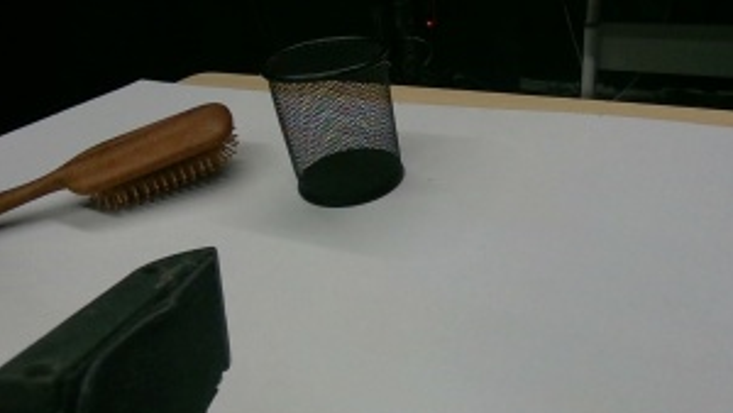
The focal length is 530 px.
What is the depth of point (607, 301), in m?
0.28
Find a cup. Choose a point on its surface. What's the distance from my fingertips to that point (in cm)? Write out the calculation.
Where the fingertips would meet: pixel (478, 262), depth ~ 11.2 cm
Cup: pixel (328, 74), depth ~ 32.9 cm
Ahead = object depth - fingertip depth = 32.9 - 11.2 = 21.7 cm
Right of the fingertips ~ -7.6 cm
Down from the fingertips ~ -10.4 cm
Distance = sqrt(ahead**2 + right**2 + down**2) = sqrt(21.7**2 + (-7.6)**2 + (-10.4)**2) = 25.2 cm
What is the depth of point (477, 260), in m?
0.32
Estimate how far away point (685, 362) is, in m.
0.24
